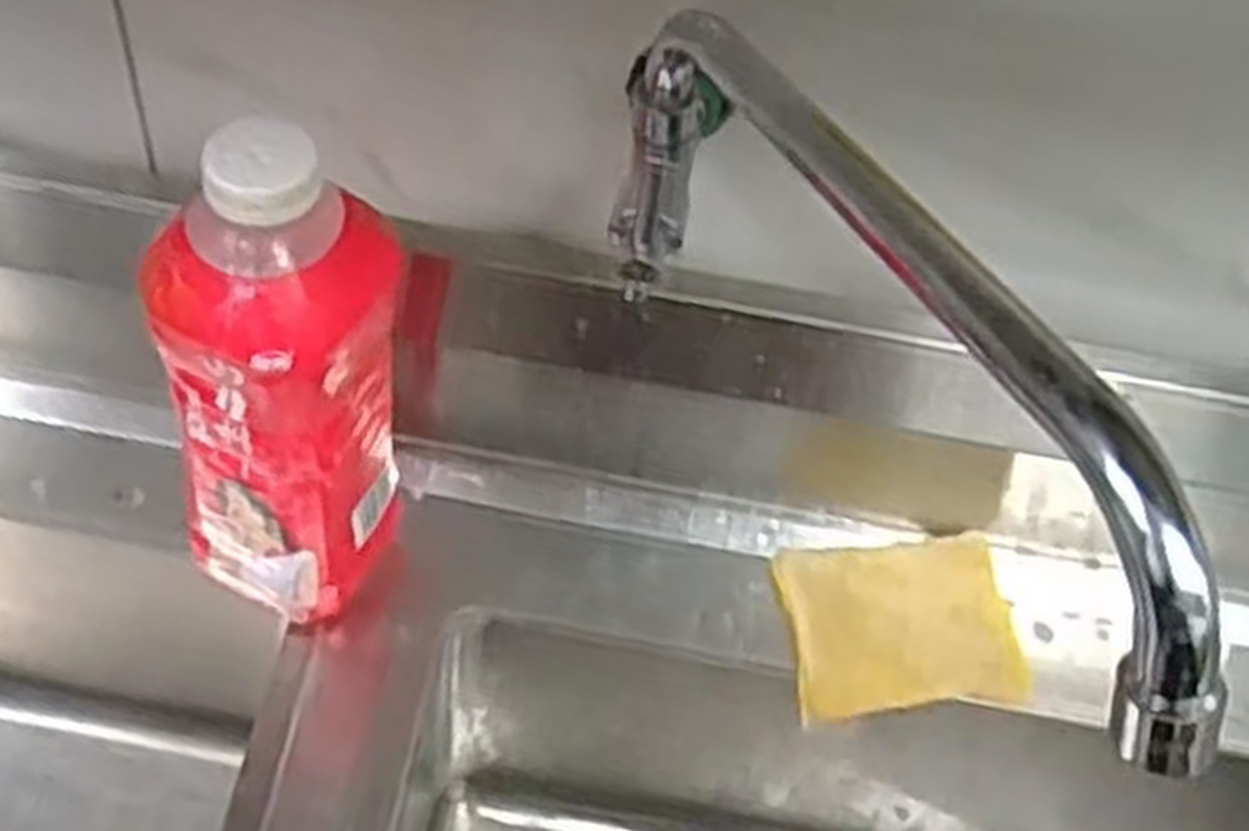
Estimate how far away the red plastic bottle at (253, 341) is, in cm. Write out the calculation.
Endpoints: (272, 118), (266, 608)
Real span ≈ 19.7 cm
Span in pixels = √((272 - 266)² + (608 - 118)²) = 490 px
Focal length ≈ 1410 px
Depth = focal length × real span / span in pixels = 1410 × 19.7 / 490 = 56.7 cm
